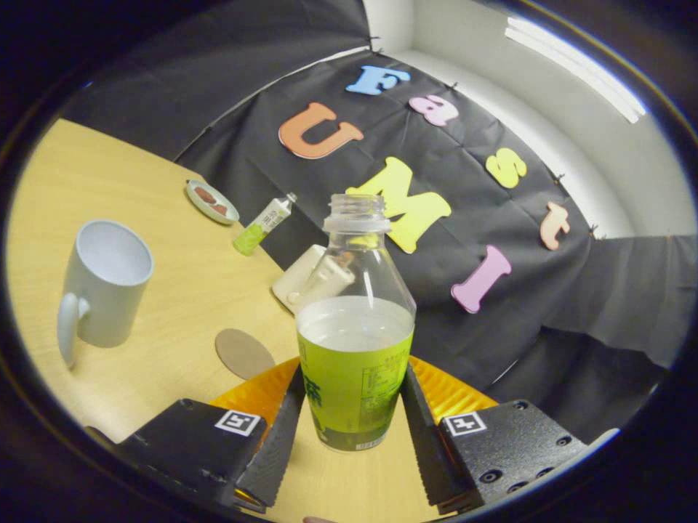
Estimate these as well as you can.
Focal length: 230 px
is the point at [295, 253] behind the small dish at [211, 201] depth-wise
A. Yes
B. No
A. Yes
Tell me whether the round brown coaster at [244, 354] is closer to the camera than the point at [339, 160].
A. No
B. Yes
B. Yes
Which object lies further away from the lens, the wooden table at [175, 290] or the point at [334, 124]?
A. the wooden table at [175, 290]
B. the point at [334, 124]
B. the point at [334, 124]
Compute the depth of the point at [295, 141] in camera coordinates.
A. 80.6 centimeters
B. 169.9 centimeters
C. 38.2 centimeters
A. 80.6 centimeters
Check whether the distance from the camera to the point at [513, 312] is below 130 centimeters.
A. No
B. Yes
B. Yes
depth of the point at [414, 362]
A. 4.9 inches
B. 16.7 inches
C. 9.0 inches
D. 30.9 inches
A. 4.9 inches
